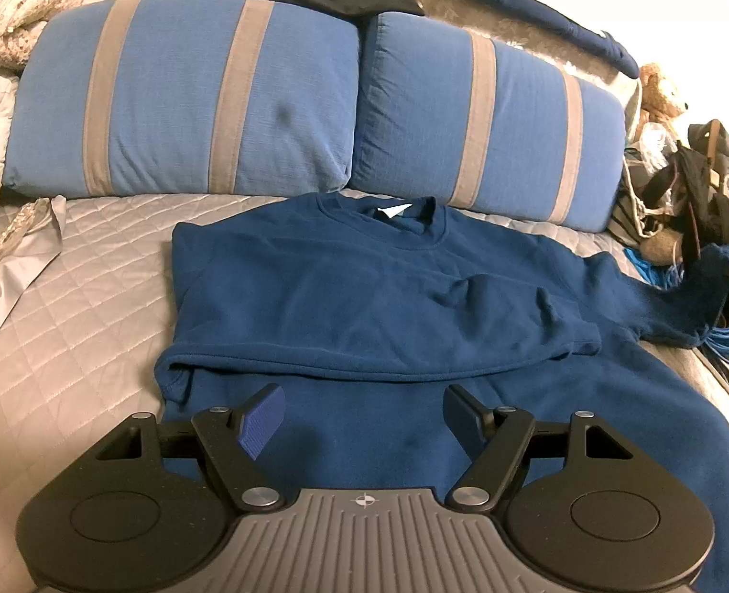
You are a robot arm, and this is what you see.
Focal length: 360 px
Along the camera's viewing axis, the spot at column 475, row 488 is 6.2 centimetres out.
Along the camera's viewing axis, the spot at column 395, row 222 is 47.5 centimetres out.
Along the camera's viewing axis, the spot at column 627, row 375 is 29.4 centimetres out.
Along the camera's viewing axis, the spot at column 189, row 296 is 27.8 centimetres out.
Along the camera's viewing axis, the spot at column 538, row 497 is 5.6 centimetres out.
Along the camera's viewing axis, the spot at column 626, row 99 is 64.3 centimetres out.
